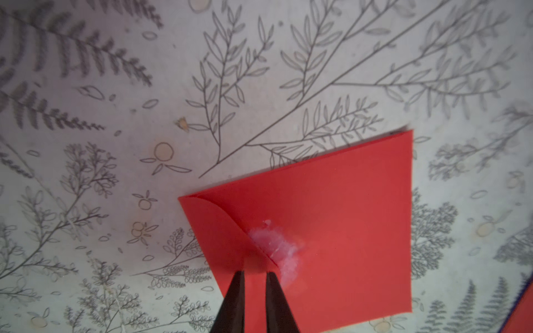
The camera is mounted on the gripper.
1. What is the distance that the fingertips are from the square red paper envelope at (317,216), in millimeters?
Approx. 41 millimeters.
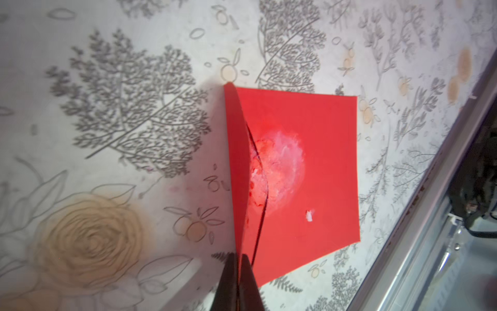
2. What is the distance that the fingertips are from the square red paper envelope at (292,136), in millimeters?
Approx. 73 millimeters.
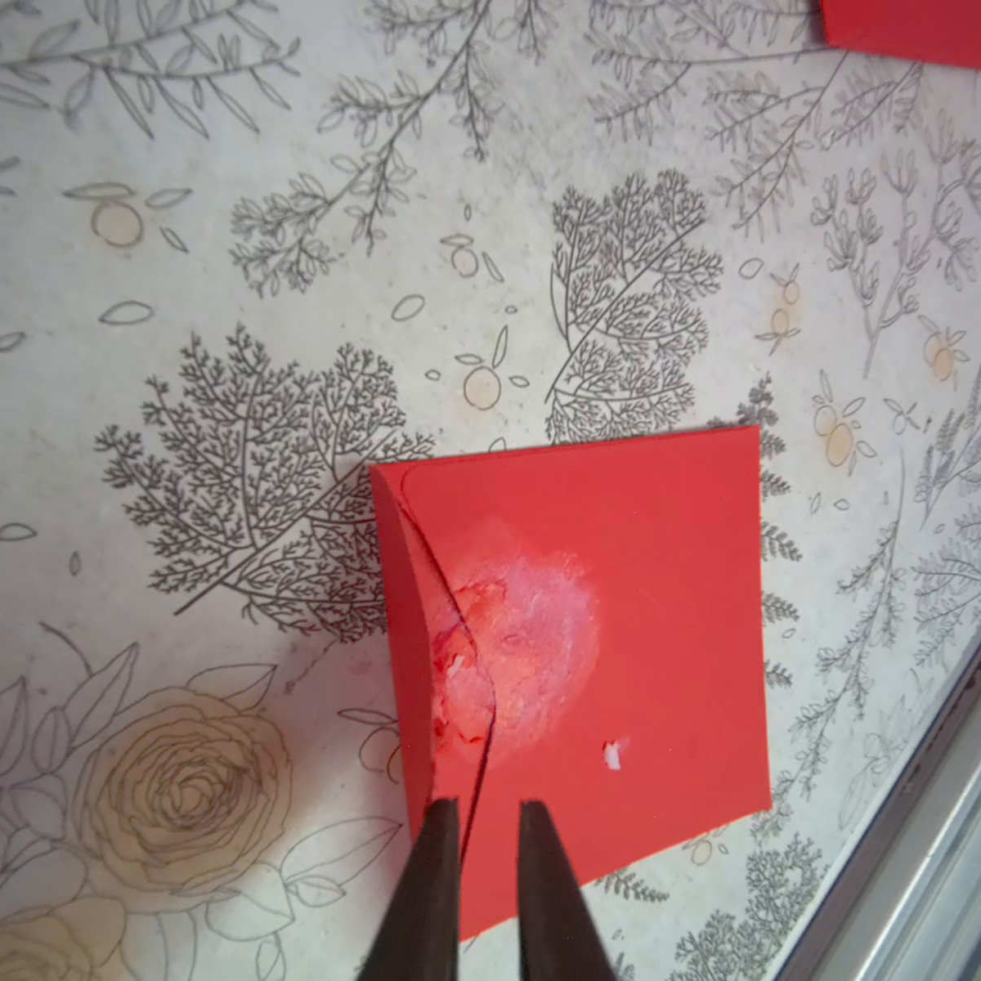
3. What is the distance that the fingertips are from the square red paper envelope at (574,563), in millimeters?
Approx. 57 millimeters.
